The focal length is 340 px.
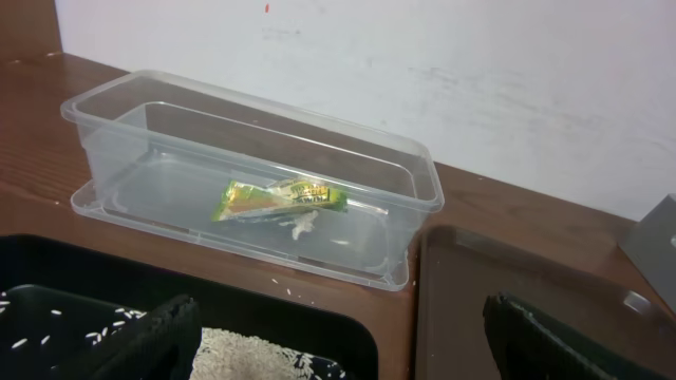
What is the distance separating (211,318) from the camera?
0.25 metres

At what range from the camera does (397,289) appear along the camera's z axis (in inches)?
12.93

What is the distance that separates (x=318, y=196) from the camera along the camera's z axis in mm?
294

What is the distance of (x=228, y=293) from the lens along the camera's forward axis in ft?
0.79

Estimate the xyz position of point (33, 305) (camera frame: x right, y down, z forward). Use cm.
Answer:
(-20.9, 7.8, 23.1)

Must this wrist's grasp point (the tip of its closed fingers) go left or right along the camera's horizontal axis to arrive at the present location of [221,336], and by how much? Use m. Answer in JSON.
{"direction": "left", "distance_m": 0.085}

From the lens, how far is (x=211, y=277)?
0.960 ft

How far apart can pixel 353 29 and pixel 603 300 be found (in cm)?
49.0

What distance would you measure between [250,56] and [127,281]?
1.387 feet

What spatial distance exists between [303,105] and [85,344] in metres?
0.46

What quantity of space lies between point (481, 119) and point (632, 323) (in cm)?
34.1

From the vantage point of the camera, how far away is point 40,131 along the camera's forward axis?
39.8cm

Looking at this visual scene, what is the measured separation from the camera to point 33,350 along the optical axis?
20.9cm

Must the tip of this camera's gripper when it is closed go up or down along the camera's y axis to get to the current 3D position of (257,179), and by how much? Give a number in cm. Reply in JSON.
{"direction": "up", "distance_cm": 4.3}

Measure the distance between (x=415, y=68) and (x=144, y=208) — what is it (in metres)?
0.43

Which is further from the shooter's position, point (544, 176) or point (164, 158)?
point (544, 176)

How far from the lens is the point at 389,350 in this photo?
27.7 cm

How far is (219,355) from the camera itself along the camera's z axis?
234 millimetres

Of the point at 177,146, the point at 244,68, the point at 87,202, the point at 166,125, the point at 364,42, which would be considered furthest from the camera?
the point at 244,68

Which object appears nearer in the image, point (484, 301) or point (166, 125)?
point (484, 301)

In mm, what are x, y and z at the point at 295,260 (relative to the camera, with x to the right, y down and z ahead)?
(-43, 66, 326)

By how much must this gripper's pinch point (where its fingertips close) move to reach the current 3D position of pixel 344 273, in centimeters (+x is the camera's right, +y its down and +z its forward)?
(0.5, 4.6, 23.2)

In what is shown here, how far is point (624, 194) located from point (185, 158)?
0.72m

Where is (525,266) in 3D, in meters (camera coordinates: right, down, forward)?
(0.226, 0.093, 0.417)

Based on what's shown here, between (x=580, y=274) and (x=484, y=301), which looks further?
(x=580, y=274)

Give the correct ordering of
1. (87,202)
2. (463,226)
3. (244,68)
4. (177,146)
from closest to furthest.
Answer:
(177,146)
(87,202)
(463,226)
(244,68)

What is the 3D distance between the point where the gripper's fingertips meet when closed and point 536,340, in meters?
0.05
